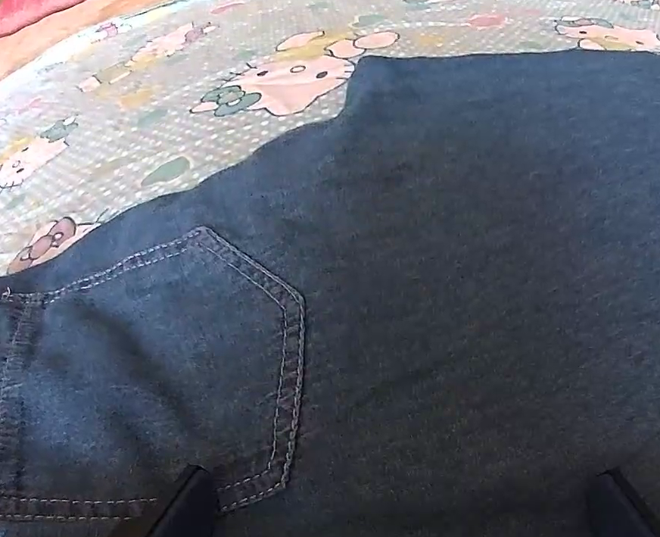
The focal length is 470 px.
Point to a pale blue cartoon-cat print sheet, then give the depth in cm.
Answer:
[120, 98], 31.3 cm

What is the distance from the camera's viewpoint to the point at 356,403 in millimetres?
116

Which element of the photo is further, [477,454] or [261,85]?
[261,85]

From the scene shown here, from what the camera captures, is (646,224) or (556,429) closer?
(556,429)

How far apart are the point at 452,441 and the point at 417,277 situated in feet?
0.172

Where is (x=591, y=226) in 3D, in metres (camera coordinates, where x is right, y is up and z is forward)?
(0.089, 0.017, 0.142)

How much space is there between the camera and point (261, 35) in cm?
33.4

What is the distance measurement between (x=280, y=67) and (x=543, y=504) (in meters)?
0.282

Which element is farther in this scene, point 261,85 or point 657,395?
point 261,85

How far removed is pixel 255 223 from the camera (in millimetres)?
166

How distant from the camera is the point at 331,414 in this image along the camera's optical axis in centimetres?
11.4

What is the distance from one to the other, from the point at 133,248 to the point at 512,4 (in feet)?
1.153

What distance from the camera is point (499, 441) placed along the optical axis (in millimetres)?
102

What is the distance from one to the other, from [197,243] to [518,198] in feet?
0.378

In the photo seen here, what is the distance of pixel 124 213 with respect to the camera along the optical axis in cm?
18.7

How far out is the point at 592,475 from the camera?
0.303 ft

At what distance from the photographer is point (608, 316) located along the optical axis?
0.120 metres

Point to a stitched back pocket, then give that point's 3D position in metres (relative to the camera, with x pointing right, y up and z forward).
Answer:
(196, 370), at (-0.039, -0.028, 0.129)

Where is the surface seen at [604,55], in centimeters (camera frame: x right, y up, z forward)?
(16.0, 14.1, 23.1)
